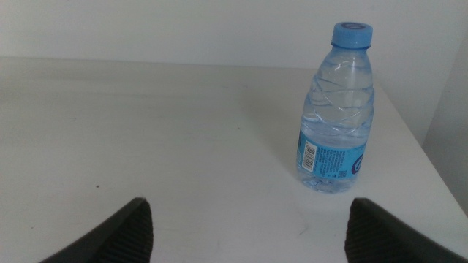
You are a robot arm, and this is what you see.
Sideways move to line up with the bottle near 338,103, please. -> right 85 millimetres
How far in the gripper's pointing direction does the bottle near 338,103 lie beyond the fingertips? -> 182 millimetres
